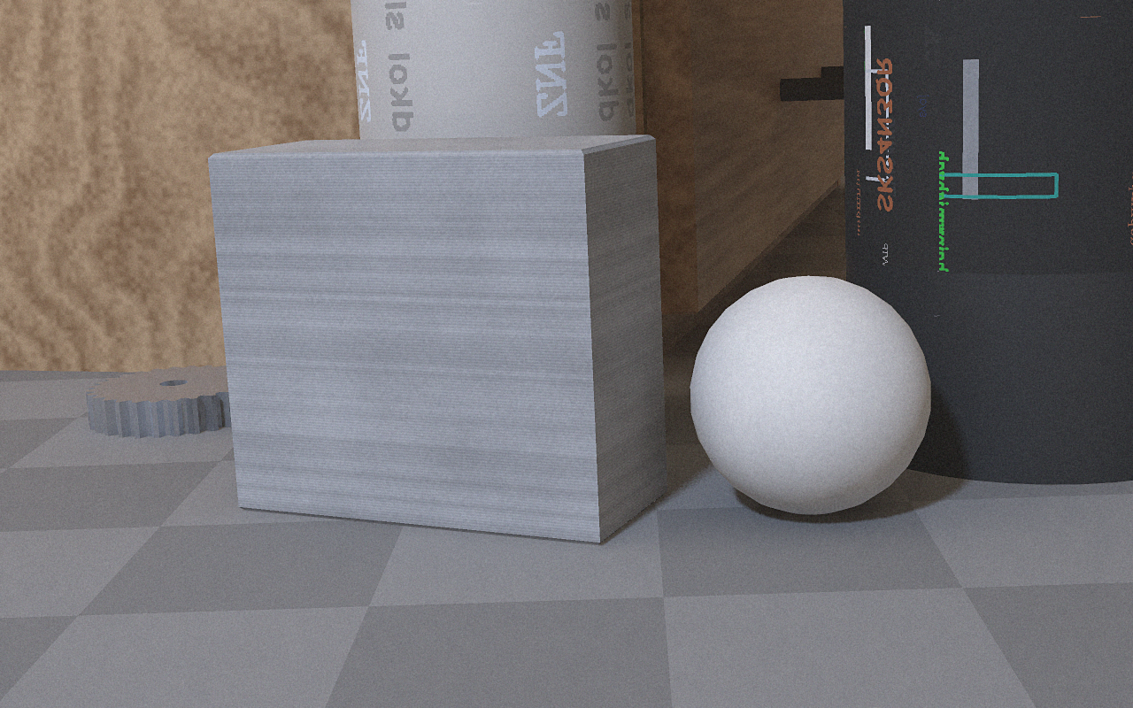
**Estimate the distance from the camera to the box near [445, 331].**
282 mm

**Estimate the distance from the camera to the ball near [810, 395].**
268 mm

**Estimate the distance from the camera to the gear near [161, 403].**
370 mm

**Estimate the distance from the camera to the spot at pixel [558, 511].**
280 mm

**Estimate the distance from the camera to the spot at pixel [504, 120].**
322 mm

**Estimate the distance from the camera to the spot at pixel [682, 42].**
406 mm

